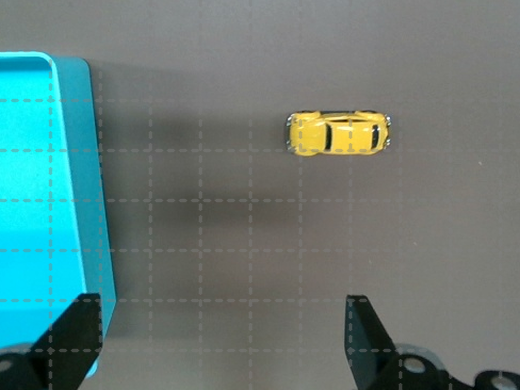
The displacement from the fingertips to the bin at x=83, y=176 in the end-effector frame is 154 millimeters left, 13 millimeters up and 240 millimeters forward.
